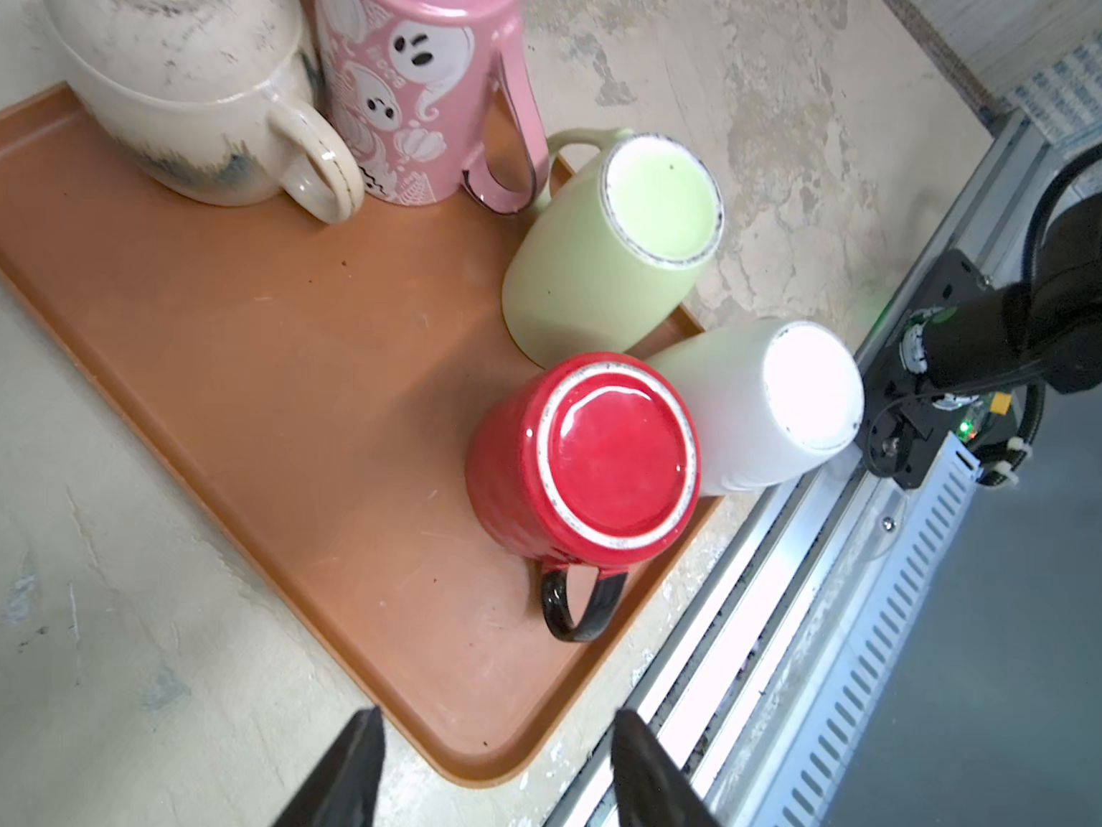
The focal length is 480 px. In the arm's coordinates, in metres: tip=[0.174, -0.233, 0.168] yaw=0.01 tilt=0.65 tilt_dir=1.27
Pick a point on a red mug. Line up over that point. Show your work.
Red mug: pixel (612, 454)
Spot straight below the gripper: (421, 572)
Gap right in the image ~ 0.067 m
Gap up in the image ~ 0.050 m
Image right, in the arm's axes = (cos(yaw), sin(yaw)) = (cos(0.01), sin(0.01)) = (1.000, 0.010)
Image up, in the arm's axes = (-sin(yaw), cos(yaw)) = (-0.010, 1.000)
Move = gap right * image right + gap up * image up = 0.067 * (1.000, 0.010) + 0.050 * (-0.010, 1.000) = (0.067, 0.051) m
Goal = tip + move = (0.174, -0.233) + (0.067, 0.051) = (0.241, -0.182) m
Length of the move = sqrt(0.067**2 + 0.051**2) = 0.084 m
Lined up before the move (within 0.02 m)? 0.084 >= 0.02, so no
